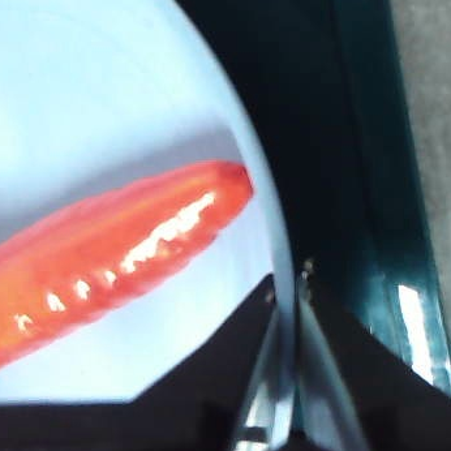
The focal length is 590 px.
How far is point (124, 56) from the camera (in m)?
0.154
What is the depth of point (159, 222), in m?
0.138
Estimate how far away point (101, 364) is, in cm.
18.4
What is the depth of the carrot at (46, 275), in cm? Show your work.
Actual size ≈ 3.0 cm
Edges: (24, 229), (71, 328)
Size in the image = √((71 − 24)² + (328 − 229)²) = 110 px
Depth = focal length × actual size / size in the image = 590 × 3.0 / 110 = 16.1 cm
